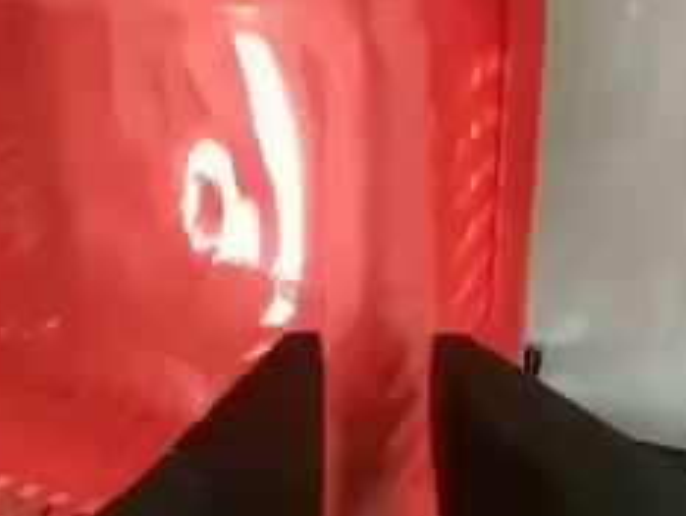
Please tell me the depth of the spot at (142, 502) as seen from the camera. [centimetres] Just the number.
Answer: 6.7
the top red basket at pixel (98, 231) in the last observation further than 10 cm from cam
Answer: Yes.
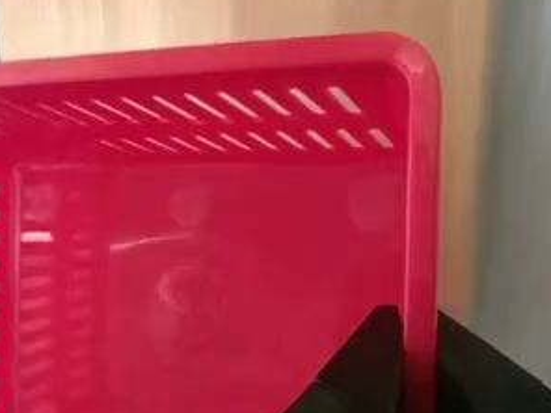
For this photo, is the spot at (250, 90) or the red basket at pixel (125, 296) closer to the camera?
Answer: spot at (250, 90)
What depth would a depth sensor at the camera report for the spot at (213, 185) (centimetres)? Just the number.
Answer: 18.5
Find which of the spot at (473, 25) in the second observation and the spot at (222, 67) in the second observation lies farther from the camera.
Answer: spot at (473, 25) in the second observation
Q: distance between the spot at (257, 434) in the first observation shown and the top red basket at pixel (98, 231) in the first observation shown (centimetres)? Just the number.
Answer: 16.5
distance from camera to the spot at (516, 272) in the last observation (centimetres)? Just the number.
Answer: 19.7
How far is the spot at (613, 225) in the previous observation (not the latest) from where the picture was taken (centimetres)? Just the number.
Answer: 23.4
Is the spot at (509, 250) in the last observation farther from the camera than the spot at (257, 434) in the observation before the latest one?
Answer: Yes.
